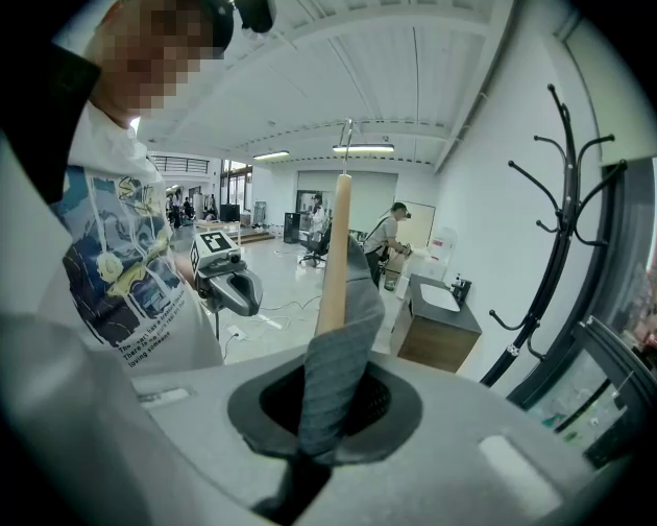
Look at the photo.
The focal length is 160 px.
Q: Which sits further from the lens, the spot at x=409, y=231 or the spot at x=433, y=366?
A: The spot at x=409, y=231.
Q: Give me the difference in range between the spot at x=374, y=178 and the spot at x=452, y=182, the first being farther.
A: ~186 centimeters.
Q: Compare the depth of the spot at x=293, y=138 and the spot at x=333, y=365; which is closer to the camera?
A: The spot at x=333, y=365.
Q: the depth at the spot at x=456, y=230?
A: ~171 centimeters.
Q: Next, the distance between the spot at x=433, y=366 and the spot at x=293, y=138.
A: ~439 centimeters.
